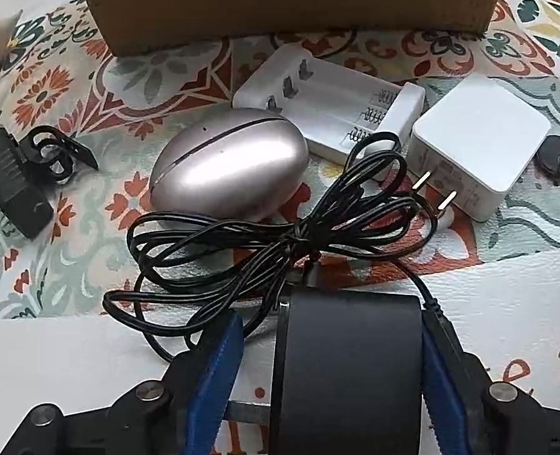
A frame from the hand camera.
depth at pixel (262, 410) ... 111 mm
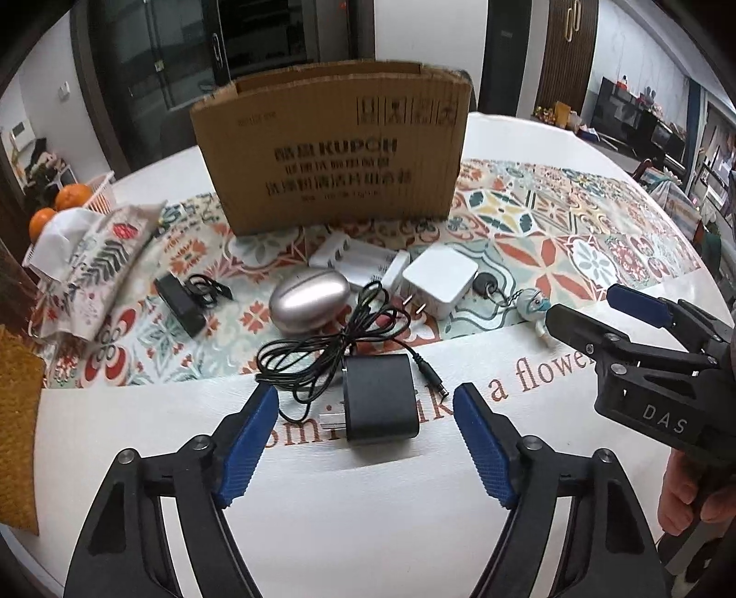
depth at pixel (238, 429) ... 80 mm
